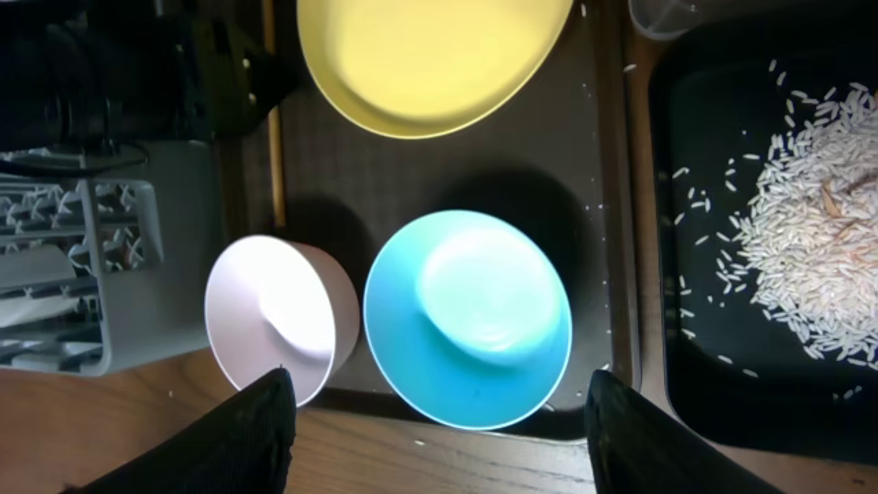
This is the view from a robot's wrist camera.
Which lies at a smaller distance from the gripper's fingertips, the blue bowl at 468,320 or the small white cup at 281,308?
The blue bowl.
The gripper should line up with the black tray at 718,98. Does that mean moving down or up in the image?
Up.
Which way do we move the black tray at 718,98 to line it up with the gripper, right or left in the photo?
Left.
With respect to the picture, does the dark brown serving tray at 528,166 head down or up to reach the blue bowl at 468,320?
Down.
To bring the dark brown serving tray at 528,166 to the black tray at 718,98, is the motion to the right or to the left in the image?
Right.
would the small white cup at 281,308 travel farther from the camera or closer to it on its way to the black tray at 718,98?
Closer.
